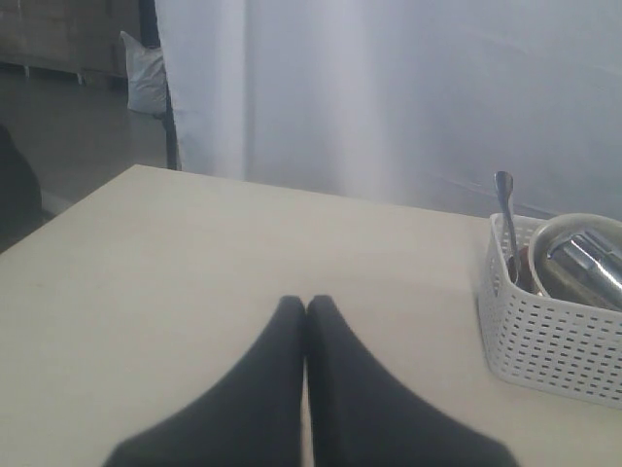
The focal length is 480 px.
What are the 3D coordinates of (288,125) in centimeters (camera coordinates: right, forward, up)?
(-4.1, 93.3, 16.8)

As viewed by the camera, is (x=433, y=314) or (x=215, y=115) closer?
(x=433, y=314)

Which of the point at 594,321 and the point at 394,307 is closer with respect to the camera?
the point at 594,321

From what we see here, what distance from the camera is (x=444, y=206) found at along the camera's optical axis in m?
1.01

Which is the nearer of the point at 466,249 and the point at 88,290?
the point at 88,290

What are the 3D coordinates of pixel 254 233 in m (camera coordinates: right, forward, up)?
(-0.069, 0.595, -0.026)

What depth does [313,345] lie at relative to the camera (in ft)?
0.30

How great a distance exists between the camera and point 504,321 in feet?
1.29

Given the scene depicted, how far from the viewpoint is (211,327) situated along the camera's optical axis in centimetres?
43.5

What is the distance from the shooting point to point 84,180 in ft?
7.26

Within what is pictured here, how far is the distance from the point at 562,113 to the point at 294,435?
3.270 feet

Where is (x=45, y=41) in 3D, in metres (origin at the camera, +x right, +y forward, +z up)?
(-1.746, 3.197, 1.127)

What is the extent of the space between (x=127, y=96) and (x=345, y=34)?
2890 mm

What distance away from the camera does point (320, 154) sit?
953 millimetres

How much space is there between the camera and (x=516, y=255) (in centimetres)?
42.6

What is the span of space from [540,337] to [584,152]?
690 millimetres

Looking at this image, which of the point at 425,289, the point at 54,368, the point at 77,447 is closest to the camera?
the point at 77,447

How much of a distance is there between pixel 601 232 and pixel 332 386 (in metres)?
0.45

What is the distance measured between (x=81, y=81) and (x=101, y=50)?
285 mm

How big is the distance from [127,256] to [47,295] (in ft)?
0.29

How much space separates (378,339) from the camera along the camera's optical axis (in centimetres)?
44.8

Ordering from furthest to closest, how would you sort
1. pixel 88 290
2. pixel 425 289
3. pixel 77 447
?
pixel 425 289 → pixel 88 290 → pixel 77 447

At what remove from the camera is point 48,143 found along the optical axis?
8.358ft
